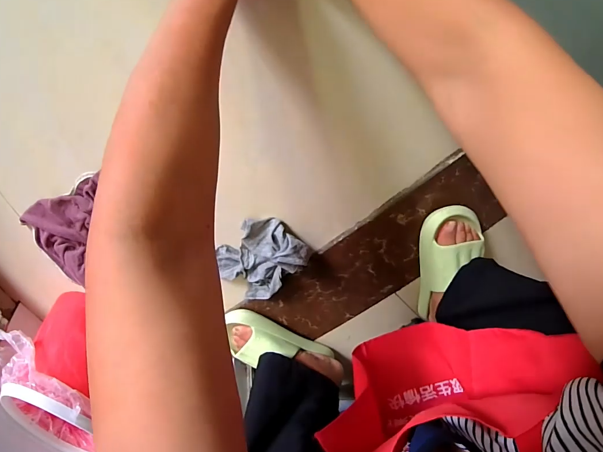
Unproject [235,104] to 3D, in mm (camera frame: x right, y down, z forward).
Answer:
(-90, -153, 436)

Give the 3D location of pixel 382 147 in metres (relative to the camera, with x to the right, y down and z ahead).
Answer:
(0.109, -0.107, 0.464)

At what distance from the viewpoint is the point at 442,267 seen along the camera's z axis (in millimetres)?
517

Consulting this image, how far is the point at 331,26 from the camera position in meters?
0.375

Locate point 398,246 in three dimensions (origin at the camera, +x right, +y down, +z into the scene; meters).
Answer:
(0.156, 0.034, 0.559)

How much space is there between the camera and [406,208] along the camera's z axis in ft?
1.713

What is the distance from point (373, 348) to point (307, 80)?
1.238 ft

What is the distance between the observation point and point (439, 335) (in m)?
0.415

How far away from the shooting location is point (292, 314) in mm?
633

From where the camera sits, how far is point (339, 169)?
1.596 ft

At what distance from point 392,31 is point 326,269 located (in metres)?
0.433

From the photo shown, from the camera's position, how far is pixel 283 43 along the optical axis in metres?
0.388

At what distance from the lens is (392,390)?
47.6 cm

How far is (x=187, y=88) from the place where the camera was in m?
0.201
